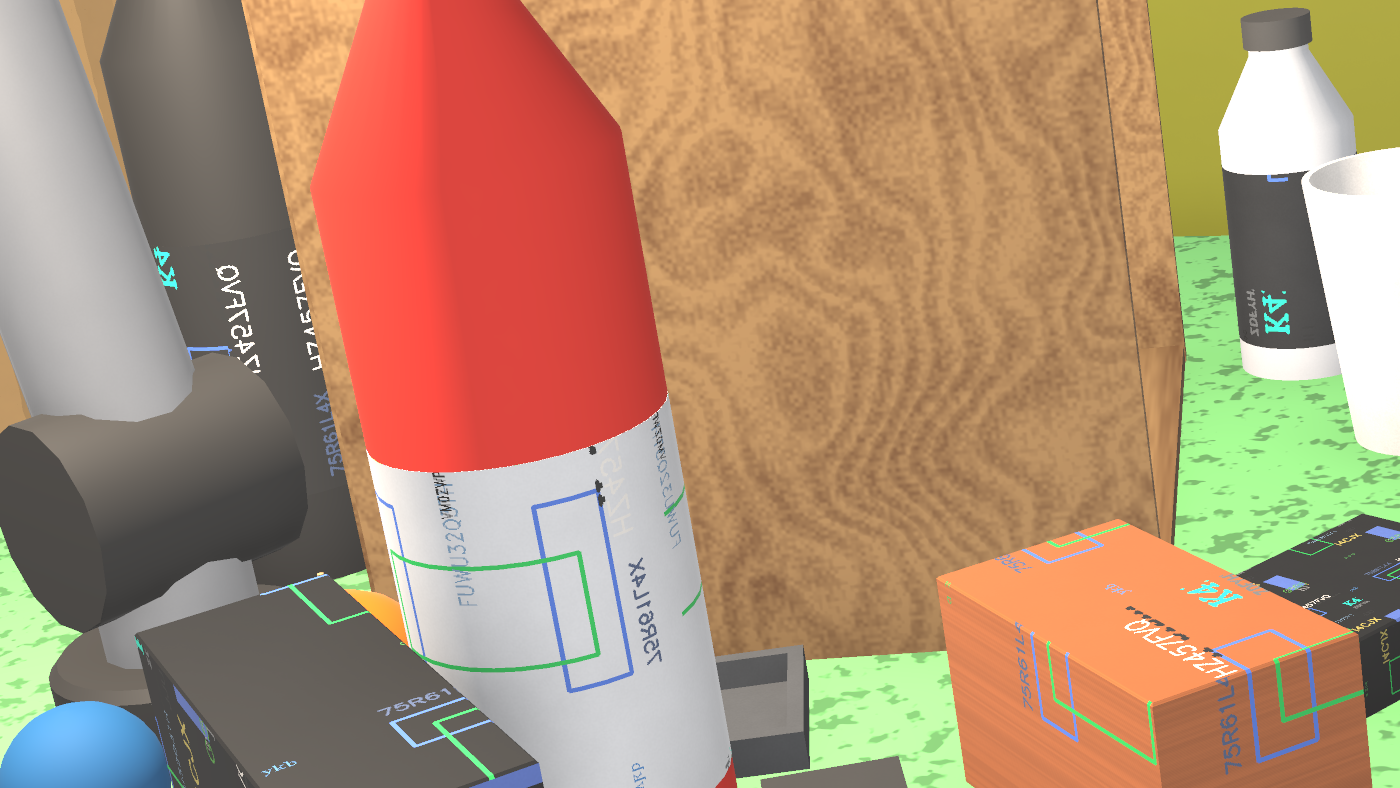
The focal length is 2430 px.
Between the box located at (1145, 673) and pixel (902, 12), the more distant from the lens is pixel (902, 12).
Along the camera's viewing axis, the bottle located at (1267, 199) is 107.4 cm out.
Of the pair pixel (854, 337) and pixel (1181, 329), the one farther out is pixel (1181, 329).
Straight-line distance, pixel (1366, 444) to the box located at (1145, 673): 37.2 cm.
